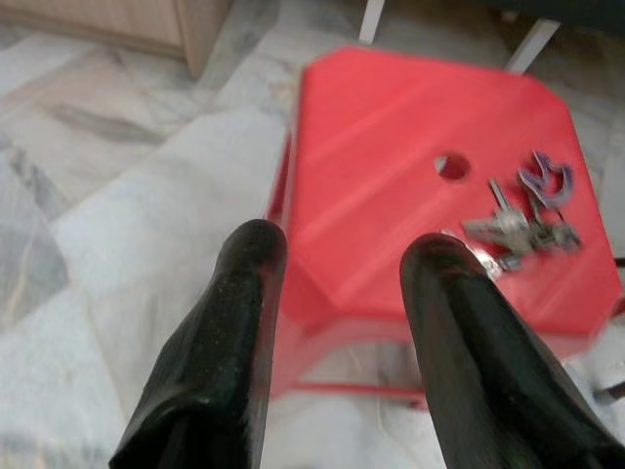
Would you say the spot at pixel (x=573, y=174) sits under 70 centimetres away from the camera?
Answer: Yep.
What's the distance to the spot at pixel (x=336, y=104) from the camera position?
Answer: 34.3 centimetres.
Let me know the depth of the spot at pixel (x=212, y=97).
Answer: 89.8 centimetres.
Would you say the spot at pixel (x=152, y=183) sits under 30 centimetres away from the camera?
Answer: Nope.
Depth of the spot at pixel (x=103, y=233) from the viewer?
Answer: 73.0 centimetres.
